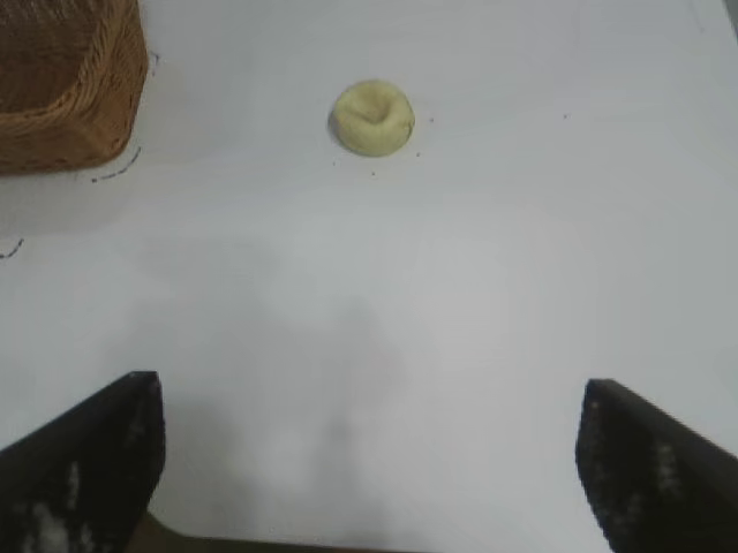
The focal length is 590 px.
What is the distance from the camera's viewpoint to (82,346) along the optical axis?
0.402m

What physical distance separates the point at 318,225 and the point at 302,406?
13.0 cm

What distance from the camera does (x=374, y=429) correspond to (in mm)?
357

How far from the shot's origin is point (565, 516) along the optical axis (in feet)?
1.071

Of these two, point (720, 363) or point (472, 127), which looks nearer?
point (720, 363)

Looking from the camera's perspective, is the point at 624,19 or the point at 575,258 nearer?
the point at 575,258

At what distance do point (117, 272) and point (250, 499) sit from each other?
7.42 inches

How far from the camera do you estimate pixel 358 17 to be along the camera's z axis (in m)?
0.519

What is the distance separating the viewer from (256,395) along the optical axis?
14.75 inches

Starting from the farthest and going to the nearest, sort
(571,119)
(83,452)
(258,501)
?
(571,119) → (258,501) → (83,452)

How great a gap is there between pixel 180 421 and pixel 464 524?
18.3cm

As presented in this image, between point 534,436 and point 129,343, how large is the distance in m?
0.267

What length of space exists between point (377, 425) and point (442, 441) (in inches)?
1.56

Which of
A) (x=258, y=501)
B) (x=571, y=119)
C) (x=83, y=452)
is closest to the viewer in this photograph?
(x=83, y=452)

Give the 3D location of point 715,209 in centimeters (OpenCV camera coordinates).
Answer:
(22.6, -3.6, 39.4)

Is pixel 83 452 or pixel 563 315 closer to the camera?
pixel 83 452

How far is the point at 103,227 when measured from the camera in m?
0.444

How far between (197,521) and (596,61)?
0.430 metres

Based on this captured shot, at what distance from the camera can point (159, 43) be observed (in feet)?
1.749

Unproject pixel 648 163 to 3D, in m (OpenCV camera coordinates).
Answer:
(0.193, -0.071, 0.417)

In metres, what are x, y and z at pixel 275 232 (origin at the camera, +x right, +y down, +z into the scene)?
(-0.071, -0.023, 0.427)

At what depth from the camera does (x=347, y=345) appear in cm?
38.3

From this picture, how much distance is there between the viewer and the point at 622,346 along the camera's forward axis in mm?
363
